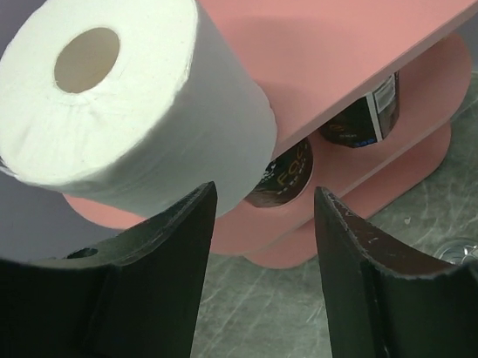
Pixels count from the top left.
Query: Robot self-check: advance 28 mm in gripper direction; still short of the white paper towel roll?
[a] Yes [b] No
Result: b
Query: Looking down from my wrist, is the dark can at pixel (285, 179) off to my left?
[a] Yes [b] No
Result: b
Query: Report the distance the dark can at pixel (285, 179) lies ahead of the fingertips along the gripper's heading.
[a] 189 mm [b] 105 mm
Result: b
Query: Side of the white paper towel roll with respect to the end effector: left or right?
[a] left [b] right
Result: a
